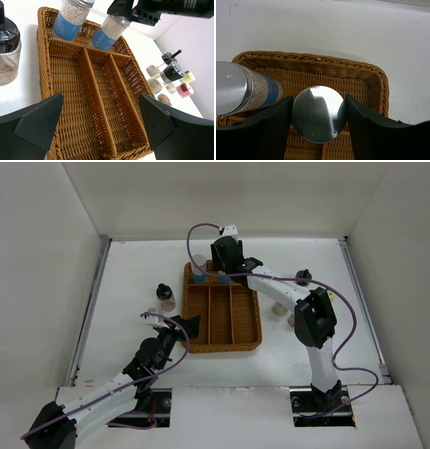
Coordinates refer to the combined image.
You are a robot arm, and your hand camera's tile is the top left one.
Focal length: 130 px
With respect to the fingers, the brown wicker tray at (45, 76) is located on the left.
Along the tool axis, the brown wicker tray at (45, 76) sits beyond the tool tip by 0.066 m.
